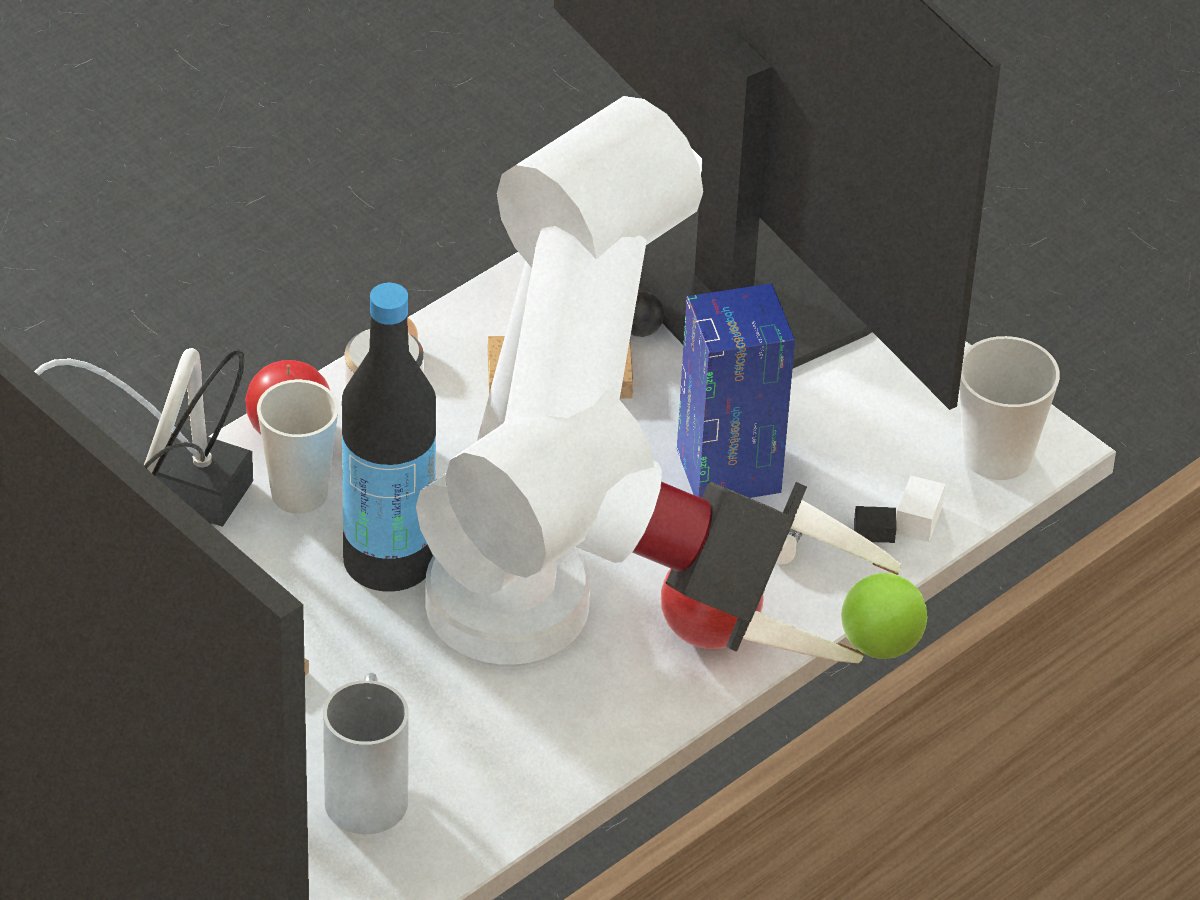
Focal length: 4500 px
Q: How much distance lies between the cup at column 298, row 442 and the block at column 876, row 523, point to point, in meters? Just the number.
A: 0.49
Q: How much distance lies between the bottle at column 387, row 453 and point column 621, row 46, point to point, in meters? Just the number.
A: 0.57
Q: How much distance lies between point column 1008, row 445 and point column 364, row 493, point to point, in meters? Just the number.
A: 0.56
